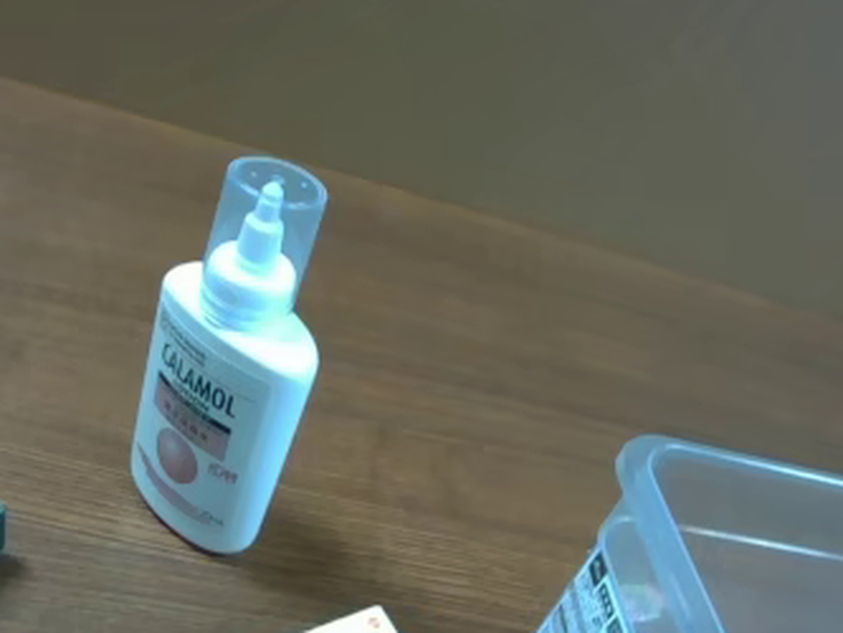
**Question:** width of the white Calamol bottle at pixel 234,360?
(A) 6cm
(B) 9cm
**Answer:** A

